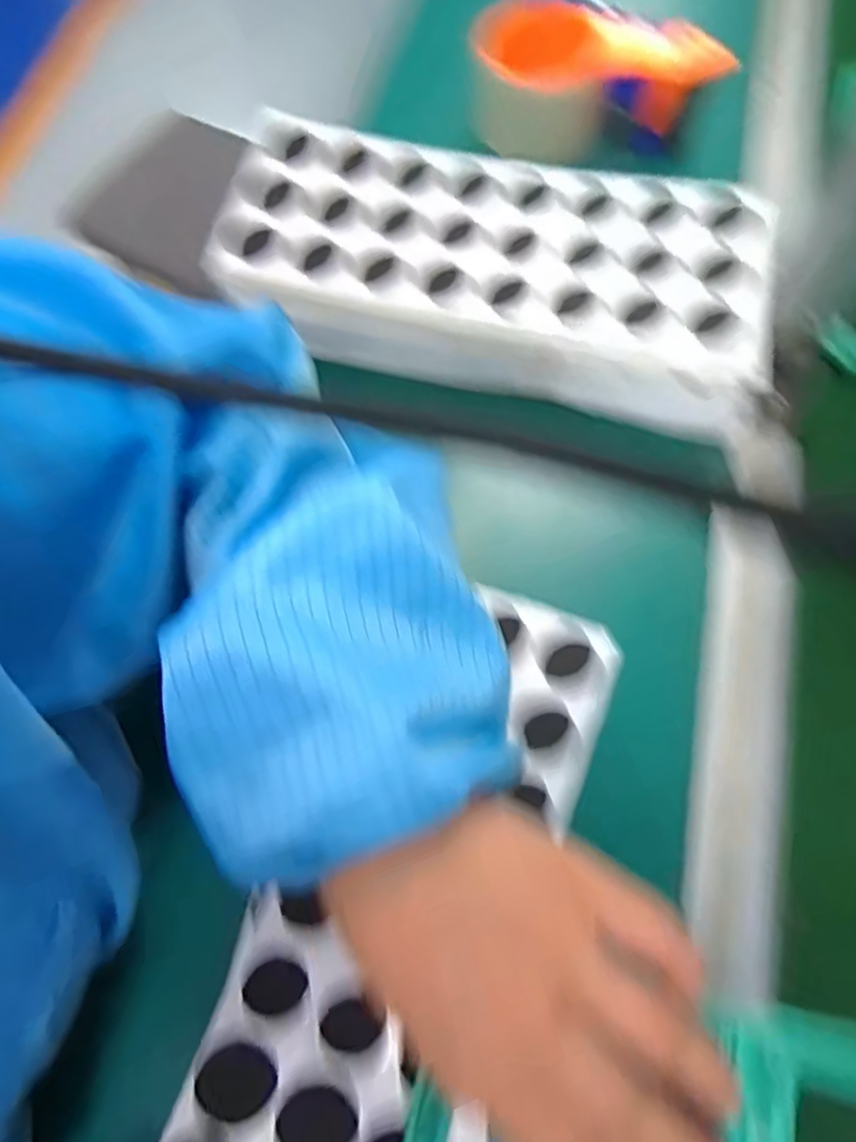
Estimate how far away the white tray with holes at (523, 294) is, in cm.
37.8
